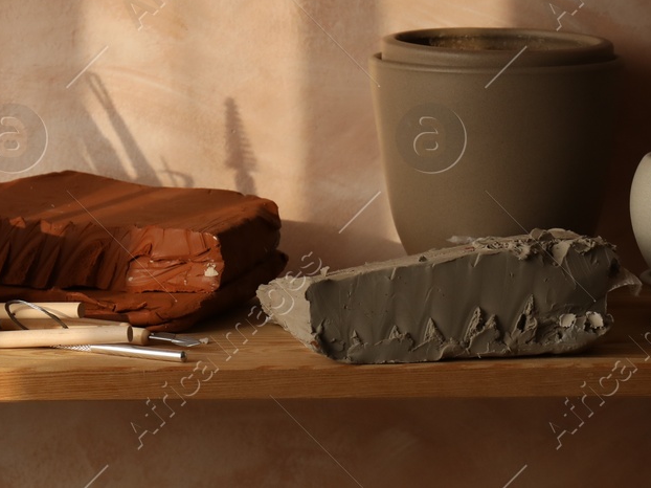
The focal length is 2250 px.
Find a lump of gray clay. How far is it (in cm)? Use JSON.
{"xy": [455, 303], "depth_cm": 126.4}
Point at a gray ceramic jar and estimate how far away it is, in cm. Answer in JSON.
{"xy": [492, 130], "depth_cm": 134.6}
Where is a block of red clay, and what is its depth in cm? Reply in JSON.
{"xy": [134, 303], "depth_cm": 131.1}
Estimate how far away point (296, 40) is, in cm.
150.0
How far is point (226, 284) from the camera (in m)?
1.325
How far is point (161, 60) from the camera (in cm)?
149.9
